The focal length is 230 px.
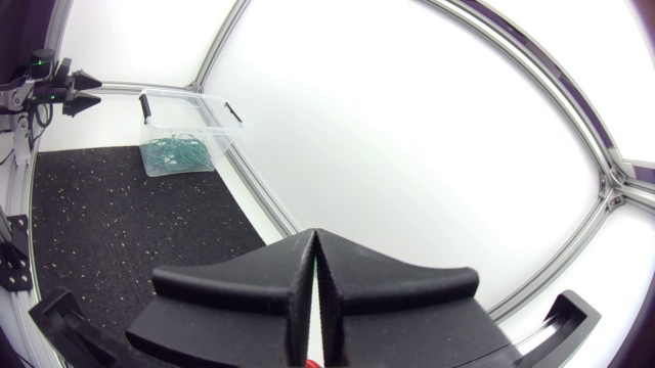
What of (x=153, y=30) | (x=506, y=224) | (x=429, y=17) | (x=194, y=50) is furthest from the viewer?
(x=194, y=50)

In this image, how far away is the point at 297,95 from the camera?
2.166ft

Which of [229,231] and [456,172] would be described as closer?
[456,172]

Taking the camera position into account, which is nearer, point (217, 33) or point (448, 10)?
point (448, 10)

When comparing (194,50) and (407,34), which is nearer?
(407,34)

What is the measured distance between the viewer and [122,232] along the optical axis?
0.349m

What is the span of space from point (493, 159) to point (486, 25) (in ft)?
1.057

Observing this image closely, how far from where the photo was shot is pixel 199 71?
0.886 m

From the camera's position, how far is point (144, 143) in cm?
47.4

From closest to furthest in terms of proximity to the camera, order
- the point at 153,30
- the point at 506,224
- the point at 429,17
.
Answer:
1. the point at 506,224
2. the point at 429,17
3. the point at 153,30

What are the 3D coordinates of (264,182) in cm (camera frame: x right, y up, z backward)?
(-17.5, -3.3, -75.2)

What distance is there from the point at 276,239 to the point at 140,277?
0.400 metres

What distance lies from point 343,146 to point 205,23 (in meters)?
0.773

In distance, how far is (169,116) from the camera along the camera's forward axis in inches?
22.50

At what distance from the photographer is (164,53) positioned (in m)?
0.704

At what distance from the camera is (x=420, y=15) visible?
442 mm

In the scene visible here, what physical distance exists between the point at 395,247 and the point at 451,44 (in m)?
0.515

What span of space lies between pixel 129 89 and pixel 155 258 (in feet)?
2.378

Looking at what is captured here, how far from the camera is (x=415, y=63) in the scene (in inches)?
18.59

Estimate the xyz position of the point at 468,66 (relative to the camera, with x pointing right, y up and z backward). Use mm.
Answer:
(338, 238, -403)

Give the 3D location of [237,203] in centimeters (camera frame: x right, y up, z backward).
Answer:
(-23.1, -9.1, -64.2)

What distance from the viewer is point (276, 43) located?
689mm

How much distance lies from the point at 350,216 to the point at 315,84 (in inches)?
14.78
